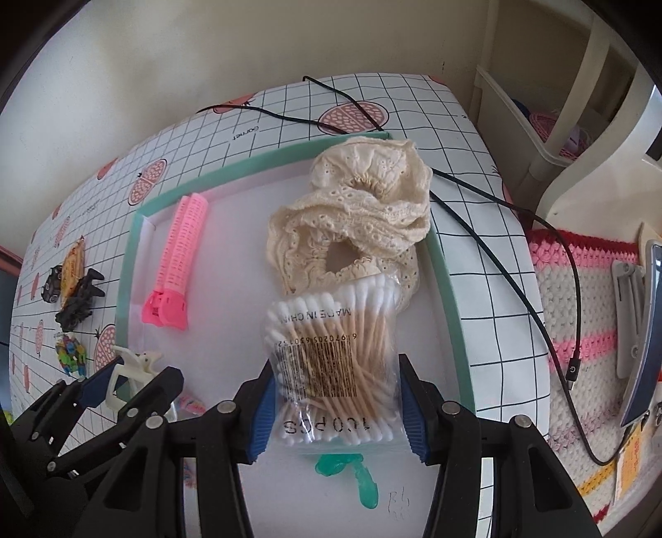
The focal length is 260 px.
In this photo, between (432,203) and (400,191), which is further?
(432,203)

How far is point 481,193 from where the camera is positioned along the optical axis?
0.161 metres

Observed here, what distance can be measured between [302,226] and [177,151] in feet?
0.825

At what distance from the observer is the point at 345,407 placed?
0.095m

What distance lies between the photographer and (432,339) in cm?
14.1

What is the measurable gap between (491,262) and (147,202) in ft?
0.940

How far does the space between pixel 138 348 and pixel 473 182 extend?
1.002ft

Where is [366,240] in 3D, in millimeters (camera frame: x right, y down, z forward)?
(15, -26, 124)

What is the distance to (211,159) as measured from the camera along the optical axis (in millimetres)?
221

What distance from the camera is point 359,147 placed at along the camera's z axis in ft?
0.431

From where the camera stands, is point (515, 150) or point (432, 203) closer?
point (432, 203)

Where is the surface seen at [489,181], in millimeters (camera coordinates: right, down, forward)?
(127, -92, 168)

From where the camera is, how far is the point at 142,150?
266 mm

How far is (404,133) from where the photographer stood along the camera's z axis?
0.637 feet

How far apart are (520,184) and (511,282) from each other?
0.604 ft

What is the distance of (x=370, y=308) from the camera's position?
104mm

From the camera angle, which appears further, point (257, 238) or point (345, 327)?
point (257, 238)
